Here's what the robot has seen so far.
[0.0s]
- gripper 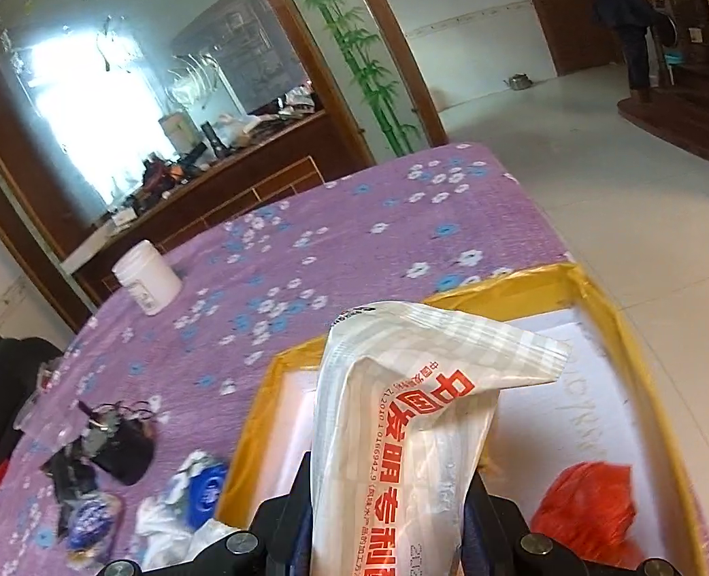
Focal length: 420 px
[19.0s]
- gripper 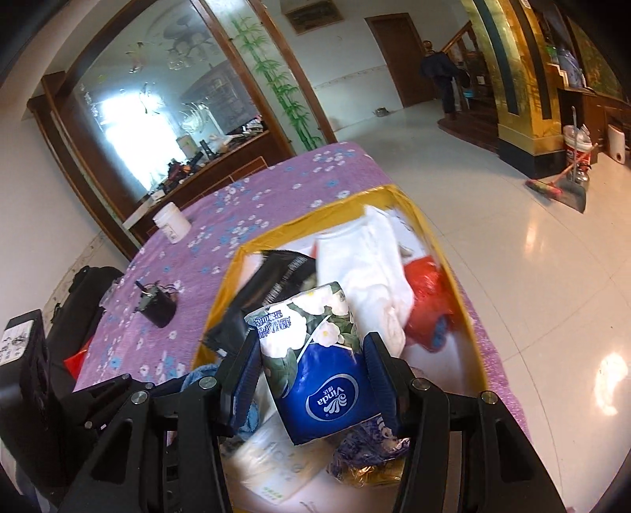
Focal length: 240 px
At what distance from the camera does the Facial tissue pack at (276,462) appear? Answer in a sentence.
The distance from the camera to the Facial tissue pack at (276,462) is 12 cm.
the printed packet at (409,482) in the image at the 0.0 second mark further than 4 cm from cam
Yes
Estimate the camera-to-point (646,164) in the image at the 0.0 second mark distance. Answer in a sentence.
Point (646,164) in the image at the 0.0 second mark appears at a camera distance of 180 cm.
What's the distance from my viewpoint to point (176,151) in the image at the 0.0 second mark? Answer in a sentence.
From the lens, point (176,151) in the image at the 0.0 second mark is about 140 cm away.
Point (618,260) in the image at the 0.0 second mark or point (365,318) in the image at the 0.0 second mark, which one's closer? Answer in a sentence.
Between point (618,260) in the image at the 0.0 second mark and point (365,318) in the image at the 0.0 second mark, the nearer to the camera turns out to be point (365,318) in the image at the 0.0 second mark.
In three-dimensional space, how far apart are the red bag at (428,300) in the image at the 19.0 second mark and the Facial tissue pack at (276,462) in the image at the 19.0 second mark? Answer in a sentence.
The red bag at (428,300) in the image at the 19.0 second mark and the Facial tissue pack at (276,462) in the image at the 19.0 second mark sit about 15 cm from each other.
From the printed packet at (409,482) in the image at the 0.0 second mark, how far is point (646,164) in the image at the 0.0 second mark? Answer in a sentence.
The Euclidean distance from the printed packet at (409,482) in the image at the 0.0 second mark to point (646,164) in the image at the 0.0 second mark measures 243 cm.
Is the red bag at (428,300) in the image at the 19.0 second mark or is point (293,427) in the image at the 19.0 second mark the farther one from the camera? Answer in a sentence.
Comparing point (293,427) in the image at the 19.0 second mark and the red bag at (428,300) in the image at the 19.0 second mark, the more distant object is the red bag at (428,300) in the image at the 19.0 second mark.
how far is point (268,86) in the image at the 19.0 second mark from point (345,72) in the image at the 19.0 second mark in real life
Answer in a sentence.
Measured in 3D, the distance from point (345,72) in the image at the 19.0 second mark to point (268,86) in the image at the 19.0 second mark is 345 cm.
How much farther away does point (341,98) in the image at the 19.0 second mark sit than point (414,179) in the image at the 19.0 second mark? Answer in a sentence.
Point (341,98) in the image at the 19.0 second mark sits deeper in the scene than point (414,179) in the image at the 19.0 second mark, by 175 cm.
